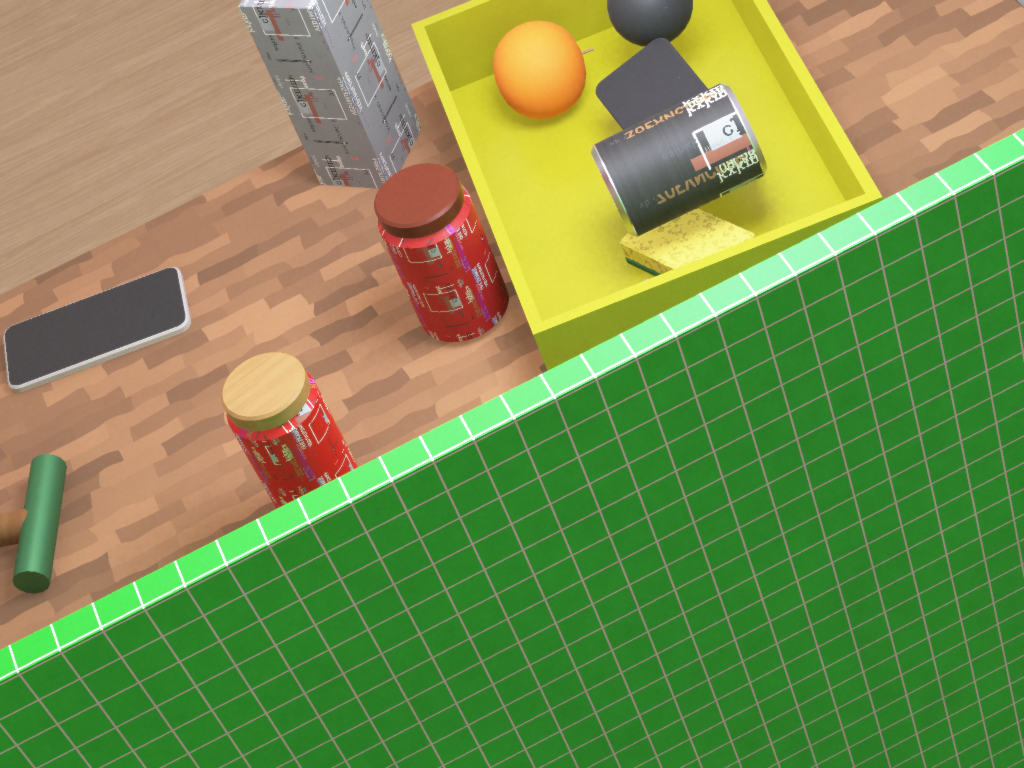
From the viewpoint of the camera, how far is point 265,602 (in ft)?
4.020

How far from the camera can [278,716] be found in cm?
128.8

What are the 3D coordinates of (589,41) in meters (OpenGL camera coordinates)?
(0.064, 0.283, -1.906)

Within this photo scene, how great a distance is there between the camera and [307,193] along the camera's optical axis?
6.174 feet

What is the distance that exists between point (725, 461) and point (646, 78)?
54.1 centimetres

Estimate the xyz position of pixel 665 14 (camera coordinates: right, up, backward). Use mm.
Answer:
(117, 282, -1760)

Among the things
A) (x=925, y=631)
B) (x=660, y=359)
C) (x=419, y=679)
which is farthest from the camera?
(x=925, y=631)

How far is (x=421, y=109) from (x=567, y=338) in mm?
374

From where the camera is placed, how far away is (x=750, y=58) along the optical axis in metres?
1.839

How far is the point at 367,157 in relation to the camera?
183.4 cm

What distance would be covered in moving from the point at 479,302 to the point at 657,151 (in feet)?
0.574

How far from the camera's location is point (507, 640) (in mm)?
1323

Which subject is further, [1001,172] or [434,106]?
[434,106]

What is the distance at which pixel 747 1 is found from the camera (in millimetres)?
1804

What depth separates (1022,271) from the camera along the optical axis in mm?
1290

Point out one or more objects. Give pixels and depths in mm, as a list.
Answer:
- jar [284, 426]: 1544 mm
- can [679, 159]: 1634 mm

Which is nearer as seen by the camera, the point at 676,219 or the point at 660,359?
the point at 660,359

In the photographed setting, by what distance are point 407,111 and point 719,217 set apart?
293 mm
